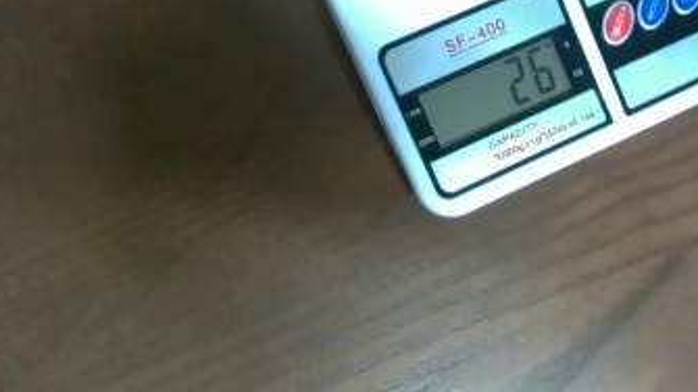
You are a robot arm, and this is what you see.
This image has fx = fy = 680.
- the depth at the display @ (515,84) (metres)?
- 0.232 metres
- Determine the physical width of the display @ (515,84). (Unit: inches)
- 0.8 inches
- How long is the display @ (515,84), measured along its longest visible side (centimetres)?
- 5.1 centimetres
